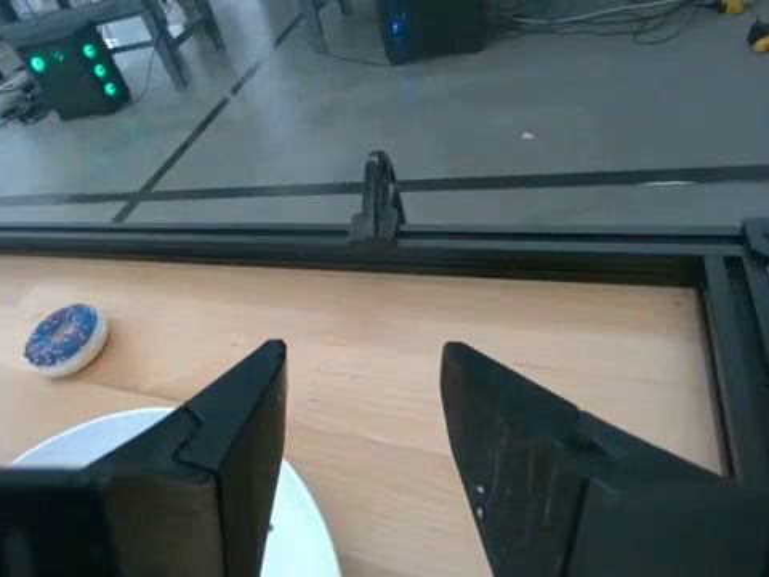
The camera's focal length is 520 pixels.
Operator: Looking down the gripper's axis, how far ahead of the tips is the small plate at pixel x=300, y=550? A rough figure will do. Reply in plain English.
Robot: The small plate is 3 cm ahead.
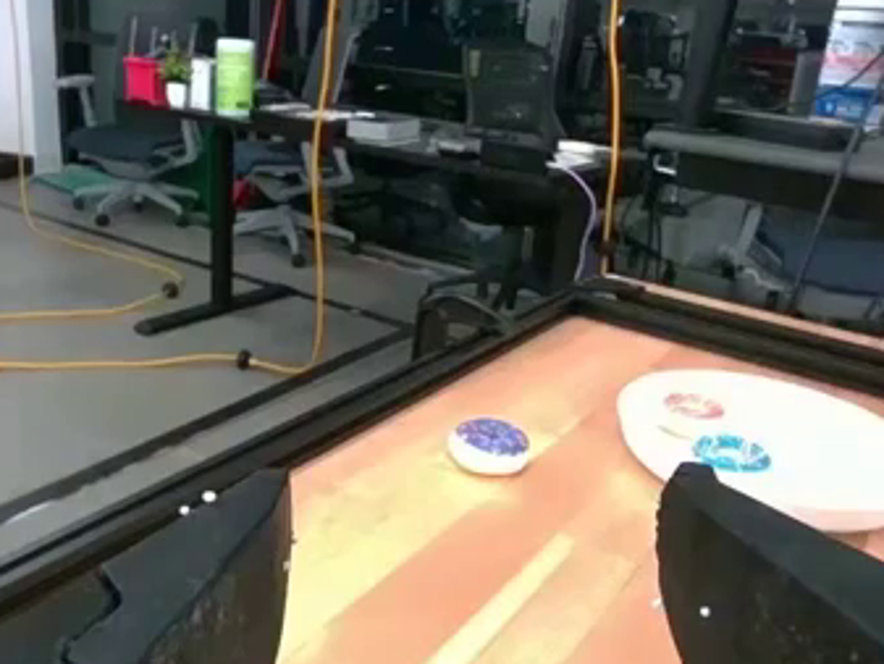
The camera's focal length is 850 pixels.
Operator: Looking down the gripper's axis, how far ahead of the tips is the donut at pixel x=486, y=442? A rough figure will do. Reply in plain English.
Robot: The donut at pixel x=486, y=442 is 38 cm ahead.
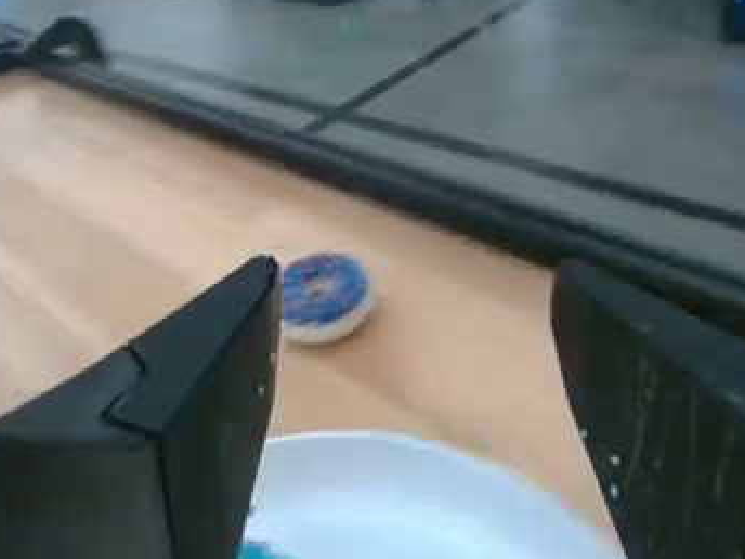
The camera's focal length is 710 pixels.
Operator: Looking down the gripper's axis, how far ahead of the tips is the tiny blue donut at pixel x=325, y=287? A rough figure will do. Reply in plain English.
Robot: The tiny blue donut at pixel x=325, y=287 is 18 cm ahead.
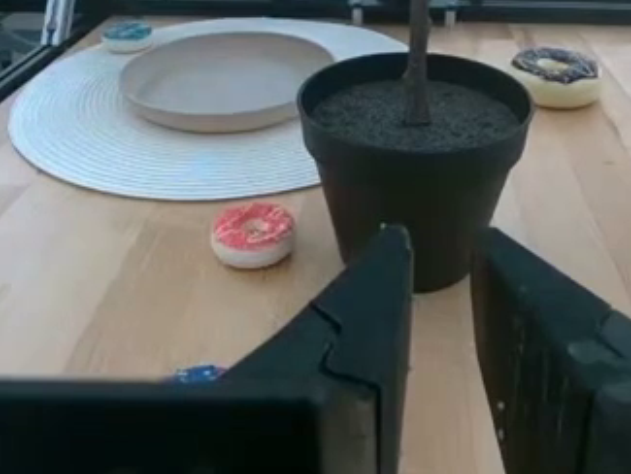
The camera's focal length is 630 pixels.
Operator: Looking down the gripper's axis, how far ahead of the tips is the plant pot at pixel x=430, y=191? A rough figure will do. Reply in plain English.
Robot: The plant pot is 17 cm ahead.
